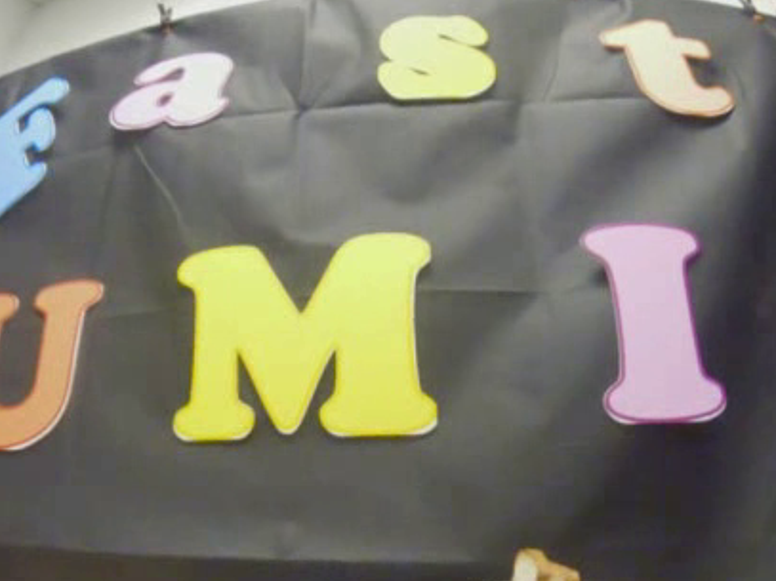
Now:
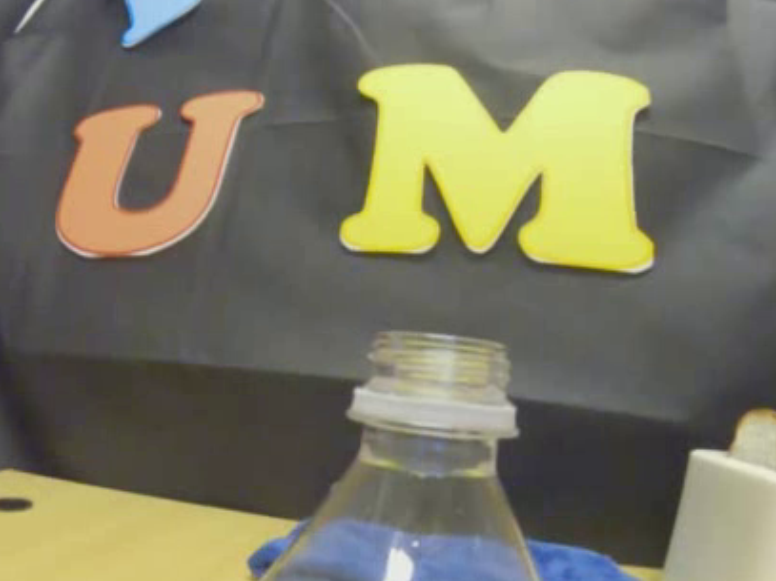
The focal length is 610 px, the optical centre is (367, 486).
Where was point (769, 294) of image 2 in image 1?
[545, 431]
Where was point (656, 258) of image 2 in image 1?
[439, 417]
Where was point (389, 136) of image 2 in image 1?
[206, 326]
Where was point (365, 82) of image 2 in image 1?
[183, 270]
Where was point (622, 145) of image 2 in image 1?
[405, 309]
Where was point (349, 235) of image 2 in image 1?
[181, 426]
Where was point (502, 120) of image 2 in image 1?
[299, 301]
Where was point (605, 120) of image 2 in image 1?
[390, 286]
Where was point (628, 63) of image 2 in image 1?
[414, 215]
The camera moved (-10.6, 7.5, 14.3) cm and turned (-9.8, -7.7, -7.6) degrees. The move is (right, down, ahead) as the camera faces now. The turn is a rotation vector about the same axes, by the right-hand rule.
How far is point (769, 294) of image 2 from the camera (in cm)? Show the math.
In image 1: (545, 431)
Lens distortion: too large to triangulate
Depth ≈ 51.9 cm
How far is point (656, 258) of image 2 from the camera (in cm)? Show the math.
In image 1: (439, 417)
Lens distortion: too large to triangulate
Depth ≈ 56.5 cm
